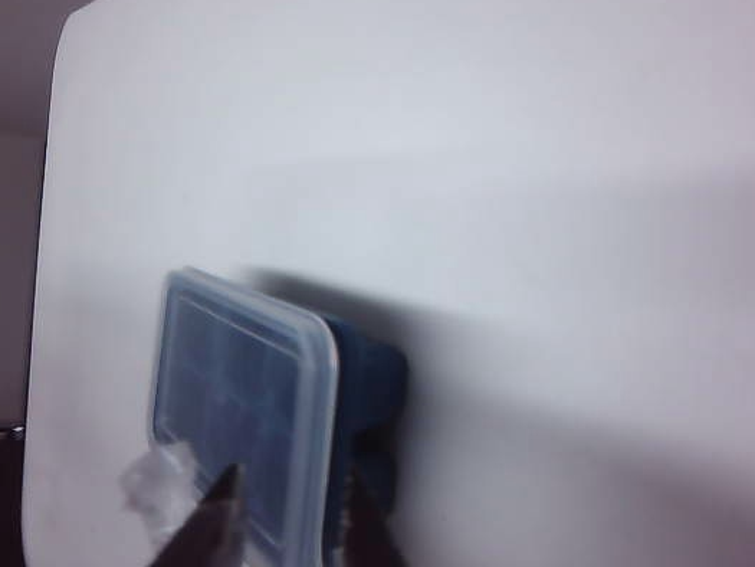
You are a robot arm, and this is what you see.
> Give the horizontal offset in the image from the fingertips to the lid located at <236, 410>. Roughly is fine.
left 0.03 metres
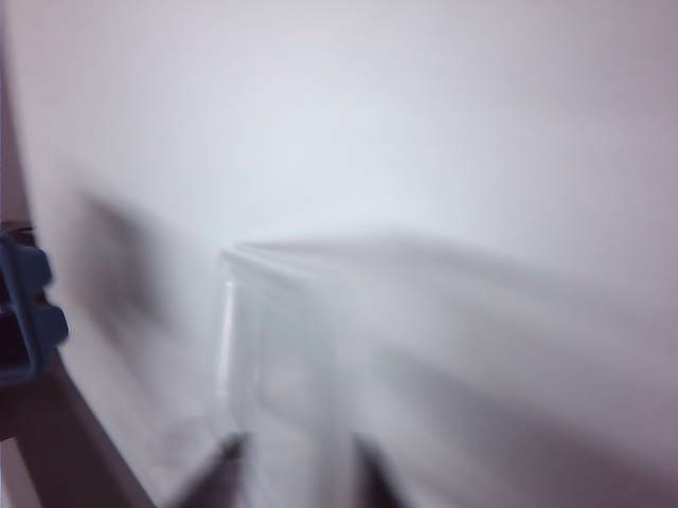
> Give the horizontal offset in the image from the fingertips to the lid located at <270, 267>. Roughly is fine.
left 0.02 metres
